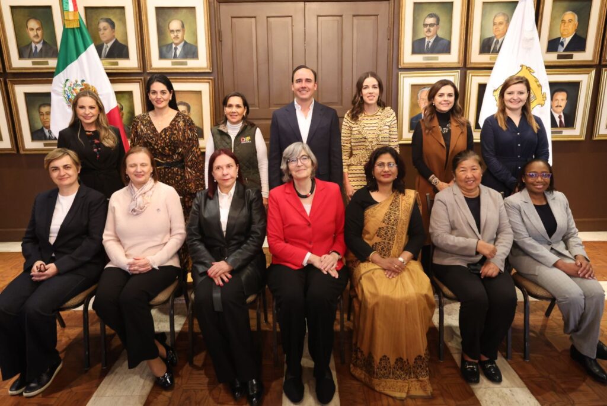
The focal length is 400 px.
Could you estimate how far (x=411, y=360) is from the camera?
8.09 feet

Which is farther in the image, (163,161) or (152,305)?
(163,161)

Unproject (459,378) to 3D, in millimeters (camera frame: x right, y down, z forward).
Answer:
(1019, 1143, 2602)

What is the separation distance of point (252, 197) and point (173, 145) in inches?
36.4

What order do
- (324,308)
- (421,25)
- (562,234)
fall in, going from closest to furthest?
(324,308) < (562,234) < (421,25)

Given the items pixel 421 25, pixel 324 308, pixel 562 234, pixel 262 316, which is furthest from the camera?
pixel 421 25

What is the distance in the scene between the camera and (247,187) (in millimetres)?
2871

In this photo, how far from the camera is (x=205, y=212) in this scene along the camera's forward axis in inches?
108

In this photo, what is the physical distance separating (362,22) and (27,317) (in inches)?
175

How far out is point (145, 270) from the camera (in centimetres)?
267

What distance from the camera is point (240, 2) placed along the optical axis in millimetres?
4793

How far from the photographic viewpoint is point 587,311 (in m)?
2.58

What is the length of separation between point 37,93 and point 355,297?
15.8 ft

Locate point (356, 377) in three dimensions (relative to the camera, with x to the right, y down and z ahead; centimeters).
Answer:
(35, 115, 262)

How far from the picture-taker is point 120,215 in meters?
2.75

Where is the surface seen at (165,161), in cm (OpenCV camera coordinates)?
(-113, -34, 327)

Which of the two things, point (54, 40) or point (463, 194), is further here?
point (54, 40)

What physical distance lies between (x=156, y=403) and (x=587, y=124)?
19.2ft

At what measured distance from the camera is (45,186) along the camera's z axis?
211 inches

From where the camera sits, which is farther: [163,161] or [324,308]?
[163,161]

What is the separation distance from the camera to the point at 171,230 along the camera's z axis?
2.85 metres

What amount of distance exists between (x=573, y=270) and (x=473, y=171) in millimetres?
934

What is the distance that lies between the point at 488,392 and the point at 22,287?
304 centimetres
